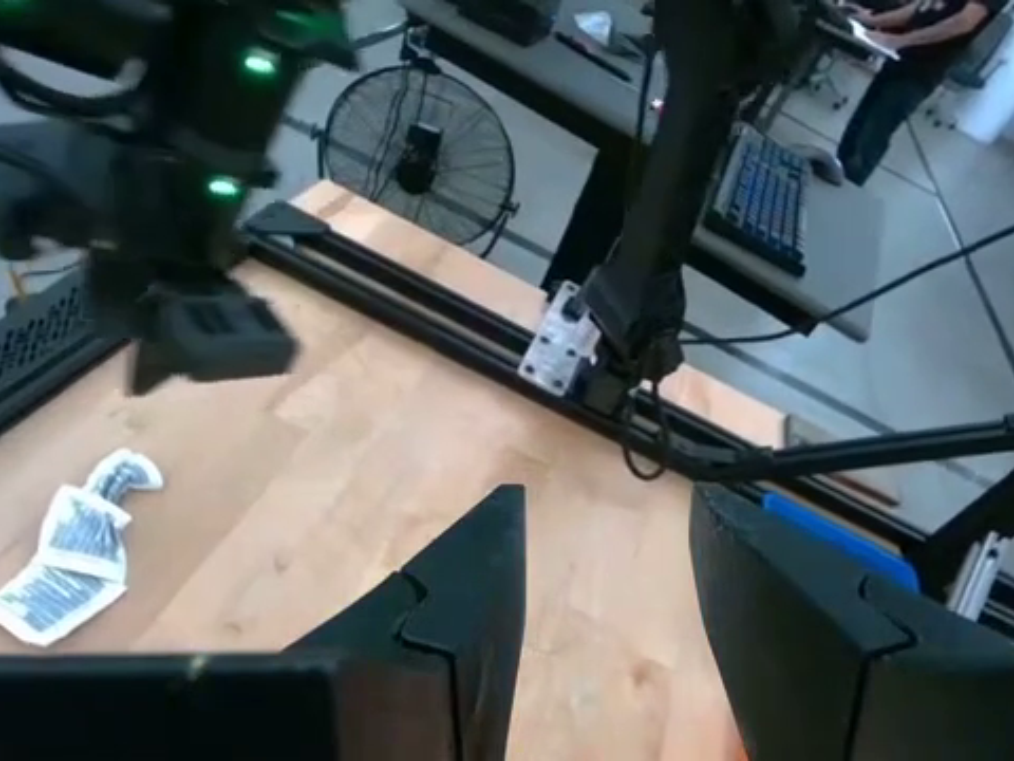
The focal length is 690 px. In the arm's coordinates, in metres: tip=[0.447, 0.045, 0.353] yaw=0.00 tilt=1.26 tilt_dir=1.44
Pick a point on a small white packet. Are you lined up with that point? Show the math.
Small white packet: pixel (51, 599)
Where the gripper would land if lowered straight down: below the image
Error right in the image ≈ -0.176 m
Error up in the image ≈ 0.147 m
Image right, in the arm's axes = (cos(yaw), sin(yaw)) = (cos(0.00), sin(0.00)) = (1.000, 0.000)
Image up, in the arm's axes = (-sin(yaw), cos(yaw)) = (0.000, 1.000)
Move = error right · image right + error up · image up = -0.176 · (1.000, 0.000) + 0.147 · (0.000, 1.000) = (-0.176, 0.147) m
Target = tip + move = (0.447, 0.045) + (-0.176, 0.147) = (0.271, 0.192) m
Distance to move = √((-0.176)² + 0.147²) = 0.229 m
Lined up (within 0.02 m)? 0.229 ≥ 0.02, so no
